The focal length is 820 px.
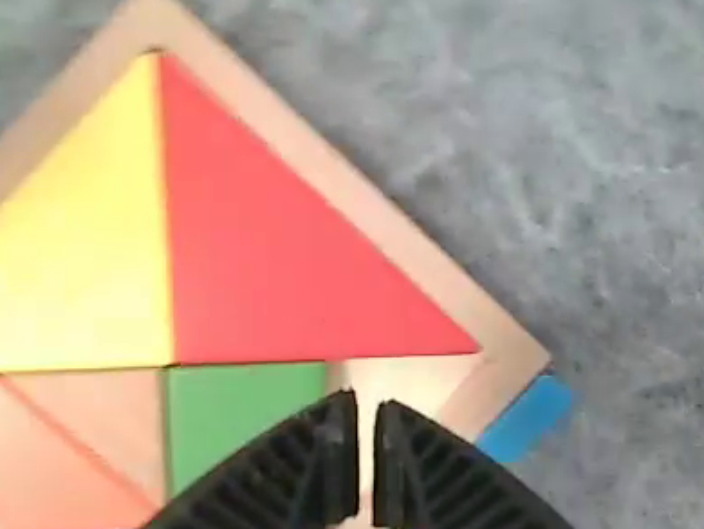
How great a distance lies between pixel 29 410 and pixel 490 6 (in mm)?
138

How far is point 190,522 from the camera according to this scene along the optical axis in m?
0.096

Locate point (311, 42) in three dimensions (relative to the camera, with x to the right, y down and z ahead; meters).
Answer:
(-0.009, -0.051, 0.191)

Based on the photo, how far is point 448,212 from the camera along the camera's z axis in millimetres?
194

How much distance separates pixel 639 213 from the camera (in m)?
0.195

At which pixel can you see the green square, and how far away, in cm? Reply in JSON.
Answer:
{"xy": [242, 405], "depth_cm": 18.3}

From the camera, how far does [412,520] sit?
0.108 m

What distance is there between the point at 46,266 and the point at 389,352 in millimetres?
77

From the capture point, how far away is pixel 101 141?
18.1cm

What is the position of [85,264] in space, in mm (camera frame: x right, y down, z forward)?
(-57, 0, 182)

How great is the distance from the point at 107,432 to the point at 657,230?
13.6 centimetres

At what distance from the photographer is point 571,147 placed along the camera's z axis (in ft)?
0.637

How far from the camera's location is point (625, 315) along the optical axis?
0.644 feet

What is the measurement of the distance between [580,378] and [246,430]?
0.081m

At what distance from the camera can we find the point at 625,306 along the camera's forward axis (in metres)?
0.196
